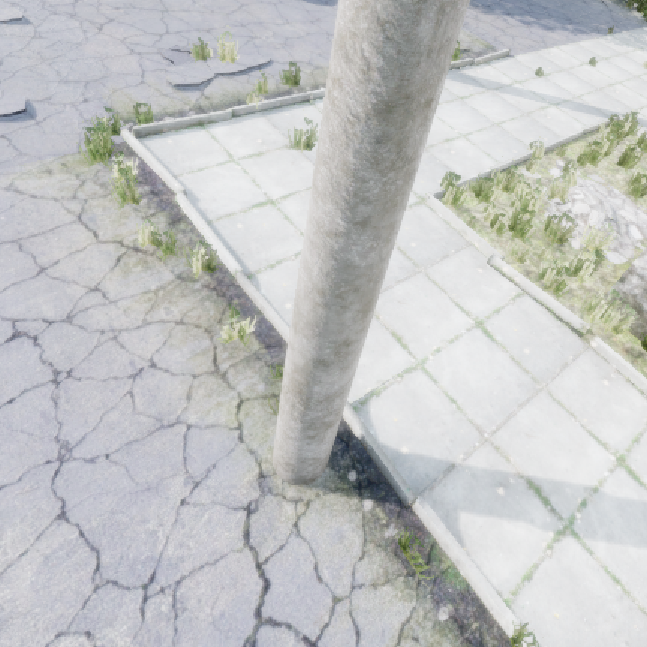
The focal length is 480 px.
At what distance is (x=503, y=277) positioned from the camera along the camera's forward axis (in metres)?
6.16

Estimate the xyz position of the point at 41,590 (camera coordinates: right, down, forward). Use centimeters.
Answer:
(-194, 182, 385)

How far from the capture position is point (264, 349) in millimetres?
5144

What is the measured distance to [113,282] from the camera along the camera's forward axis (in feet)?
17.8

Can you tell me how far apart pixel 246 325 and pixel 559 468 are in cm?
343

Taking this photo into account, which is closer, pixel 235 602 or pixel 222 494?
pixel 235 602

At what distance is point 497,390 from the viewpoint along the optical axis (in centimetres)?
516

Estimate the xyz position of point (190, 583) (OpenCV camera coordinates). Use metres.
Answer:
(-0.95, 1.88, 3.95)

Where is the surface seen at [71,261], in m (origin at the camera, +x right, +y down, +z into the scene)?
(-2.73, -0.72, 5.52)

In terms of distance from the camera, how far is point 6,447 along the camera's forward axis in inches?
172

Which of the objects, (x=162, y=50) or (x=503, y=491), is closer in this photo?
(x=503, y=491)

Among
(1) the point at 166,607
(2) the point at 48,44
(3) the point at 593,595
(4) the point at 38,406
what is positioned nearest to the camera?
(1) the point at 166,607

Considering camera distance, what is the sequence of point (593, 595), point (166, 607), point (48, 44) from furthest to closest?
point (48, 44) > point (593, 595) > point (166, 607)

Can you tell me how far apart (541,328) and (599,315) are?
75 centimetres

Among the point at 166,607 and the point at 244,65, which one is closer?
the point at 166,607

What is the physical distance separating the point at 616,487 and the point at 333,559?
2.85 m

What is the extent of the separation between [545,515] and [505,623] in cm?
102

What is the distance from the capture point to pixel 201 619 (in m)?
3.83

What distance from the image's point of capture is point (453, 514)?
4.39 meters

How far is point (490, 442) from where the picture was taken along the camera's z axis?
15.8 feet

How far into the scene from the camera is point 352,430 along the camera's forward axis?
4725 mm

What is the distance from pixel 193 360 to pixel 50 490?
1.49 m

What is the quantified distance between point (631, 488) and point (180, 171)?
652 centimetres
